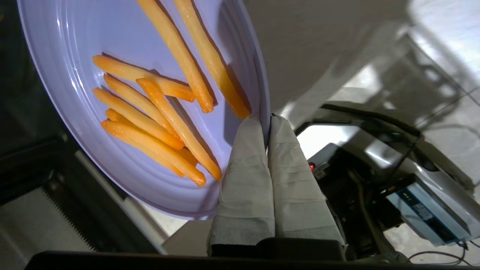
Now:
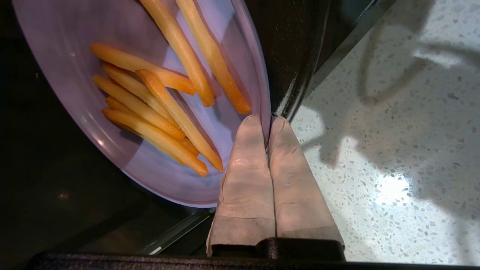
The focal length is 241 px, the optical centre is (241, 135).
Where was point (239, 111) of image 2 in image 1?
moved
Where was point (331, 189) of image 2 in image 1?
hidden
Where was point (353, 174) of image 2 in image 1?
hidden
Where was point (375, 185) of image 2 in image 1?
hidden
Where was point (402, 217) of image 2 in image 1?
hidden
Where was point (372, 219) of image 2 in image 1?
hidden
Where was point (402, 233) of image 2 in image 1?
hidden
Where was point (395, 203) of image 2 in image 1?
hidden
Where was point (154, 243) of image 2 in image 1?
out of view
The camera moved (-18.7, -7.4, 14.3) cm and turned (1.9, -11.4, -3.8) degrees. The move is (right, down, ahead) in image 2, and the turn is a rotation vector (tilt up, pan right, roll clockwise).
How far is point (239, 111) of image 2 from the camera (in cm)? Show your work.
In image 1: it moved, so can't triangulate
Depth by eye ≈ 13.6 cm
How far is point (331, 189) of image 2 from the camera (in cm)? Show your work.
In image 1: hidden, so can't triangulate
Depth by eye ≈ 21.1 cm
